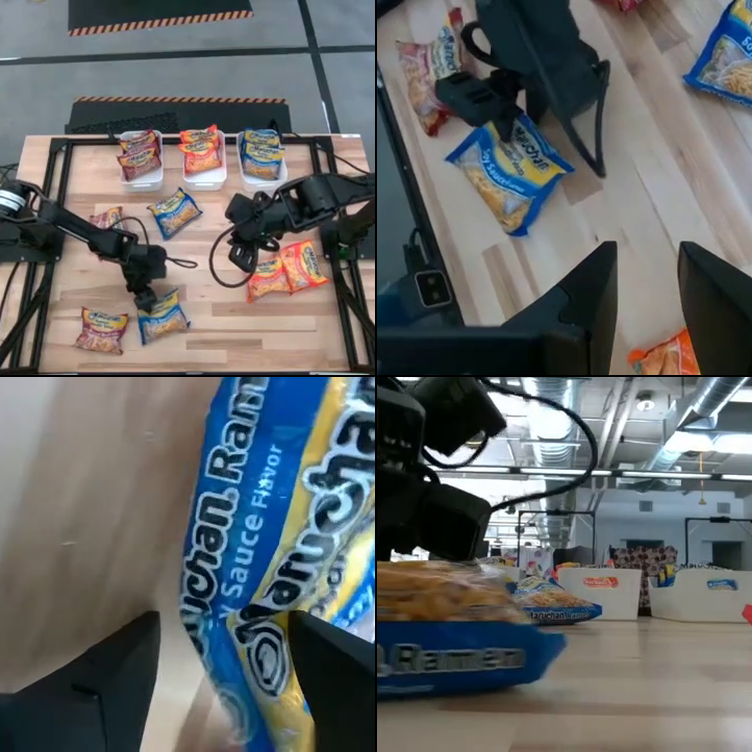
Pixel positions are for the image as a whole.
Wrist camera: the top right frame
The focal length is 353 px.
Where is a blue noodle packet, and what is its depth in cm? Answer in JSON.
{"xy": [509, 167], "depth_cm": 40.3}
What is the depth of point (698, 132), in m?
0.400
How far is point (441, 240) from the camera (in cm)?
45.5
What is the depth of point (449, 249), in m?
0.451
